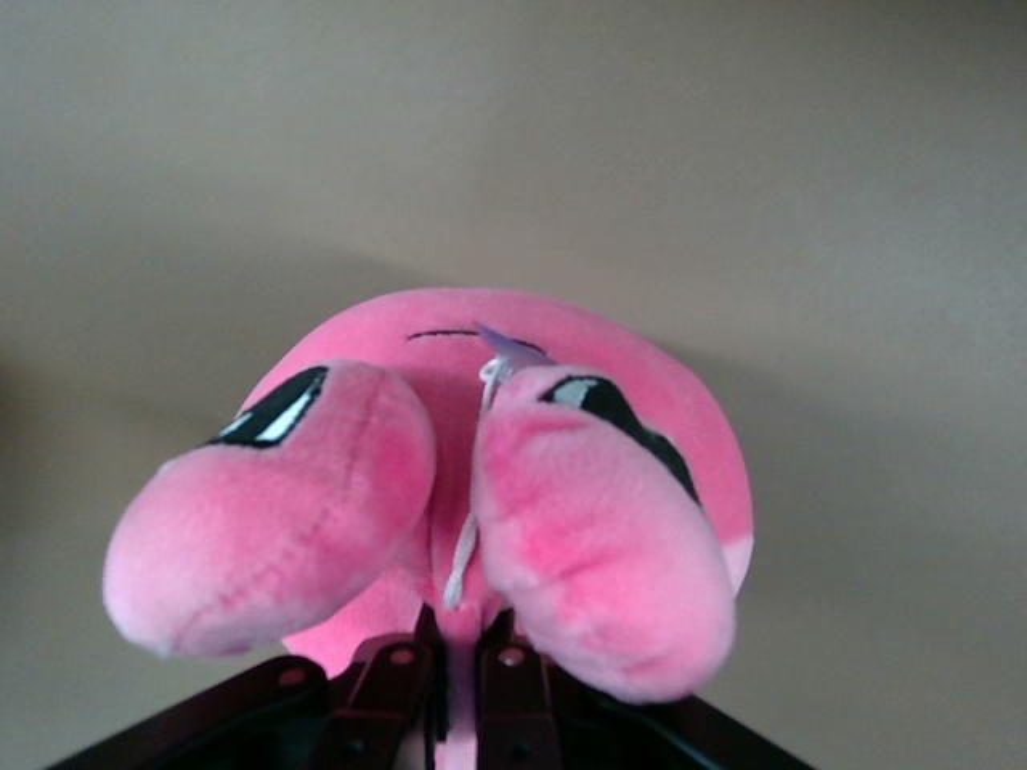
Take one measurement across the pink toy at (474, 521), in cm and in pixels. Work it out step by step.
Real size ≈ 8.9 cm
Endpoints: (228, 426), (732, 622)
Size in pixels = √((732 − 228)² + (622 − 426)²) = 541 px
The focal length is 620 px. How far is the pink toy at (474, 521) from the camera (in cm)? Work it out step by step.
Distance from the camera = focal length × real size / size in pixels = 620 × 8.9 / 541 = 10.2 cm
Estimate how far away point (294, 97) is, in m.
0.330
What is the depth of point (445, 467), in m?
0.133
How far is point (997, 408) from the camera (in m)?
0.351
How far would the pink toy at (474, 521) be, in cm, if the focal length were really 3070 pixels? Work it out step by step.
Distance from the camera = focal length × real size / size in pixels = 3070 × 8.9 / 541 = 50.5 cm
